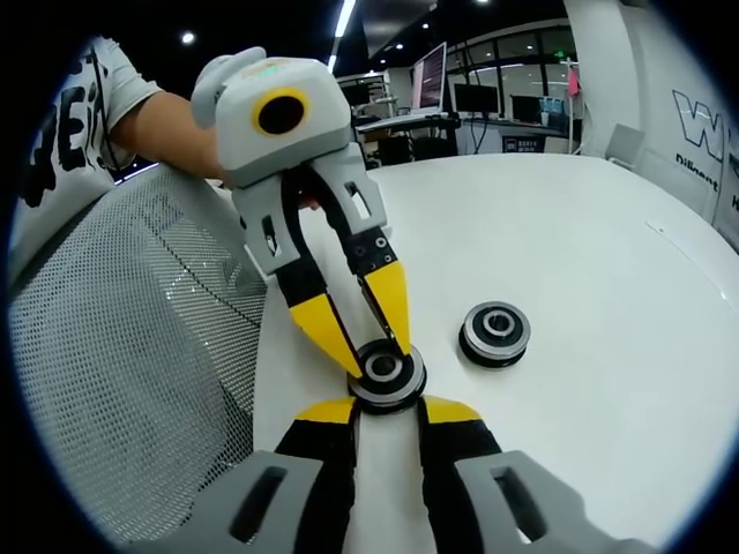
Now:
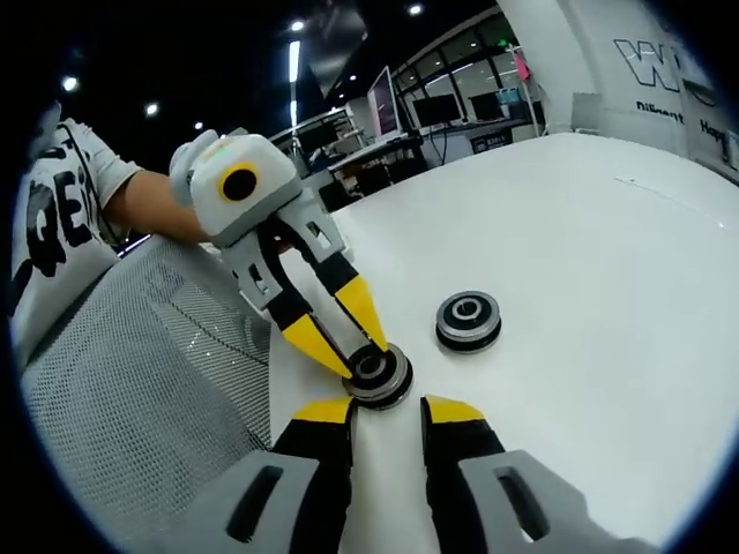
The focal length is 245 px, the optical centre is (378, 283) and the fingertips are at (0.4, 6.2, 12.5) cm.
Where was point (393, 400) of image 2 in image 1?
[401, 408]
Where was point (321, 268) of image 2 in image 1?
[353, 241]
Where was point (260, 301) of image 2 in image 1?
[268, 264]
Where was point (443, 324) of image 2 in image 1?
[471, 334]
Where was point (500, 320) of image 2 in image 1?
[527, 341]
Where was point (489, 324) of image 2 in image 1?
[518, 346]
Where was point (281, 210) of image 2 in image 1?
[317, 160]
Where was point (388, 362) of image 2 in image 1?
[404, 367]
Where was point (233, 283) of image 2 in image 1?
[237, 232]
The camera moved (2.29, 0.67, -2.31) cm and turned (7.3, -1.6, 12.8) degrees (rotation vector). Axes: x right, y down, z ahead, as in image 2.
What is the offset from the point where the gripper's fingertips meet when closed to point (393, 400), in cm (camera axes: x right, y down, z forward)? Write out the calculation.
Same point in image 1: (401, 408)
Lens distortion: too large to triangulate
Depth by eye ≈ 12.7 cm
Right of the camera ≈ 0.8 cm
Down from the camera ≈ 6.6 cm
Offset = (right, down, depth) − fingertips = (0.8, 6.6, 12.7) − (0.4, 6.2, 12.5) = (0.4, 0.4, 0.2) cm
Would the fingertips close on that exact spot? yes
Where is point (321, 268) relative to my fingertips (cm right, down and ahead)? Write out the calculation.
Same point in image 1: (353, 241)
Lens distortion: small
Corrected for the turn = (353, 241) rotated by (-7.3, 1.6, -12.8) degrees = (355, 278)
Disparity in x = 355 − 321 = 34 px
Pixels from centre = 355 − 378 = -23 px
Depth = (focal length × move right − pixels from centre × move ahead) / disparity = (245 × 2.29 − (-23) × (-2.31)) / 34 = (561.05 − 53.13) / 34 = 507.92 / 34 = 14.9 cm
Right of the camera ≈ -3.6 cm
Down from the camera ≈ -1.0 cm
Offset = (right, down, depth) − fingertips = (-3.6, -1.0, 14.9) − (0.4, 6.2, 12.5) = (-4.0, -7.2, 2.4) cm
Would the fingertips close on that exact spot? no
